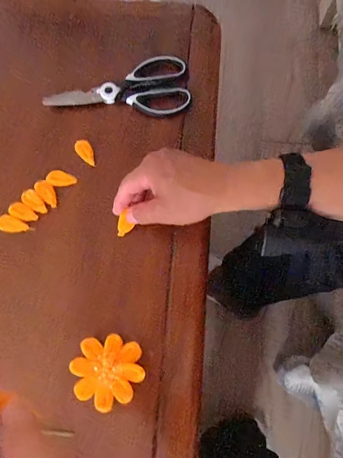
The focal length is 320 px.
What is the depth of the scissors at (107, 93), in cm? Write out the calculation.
Edge pixels: (43, 99), (191, 99)
True size parallel to the image plane ≈ 20.4 cm
Size in pixels = 191 - 43 = 148 px
Depth = focal length * true size / size in pixels = 320 * 20.4 / 148 = 44.1 cm
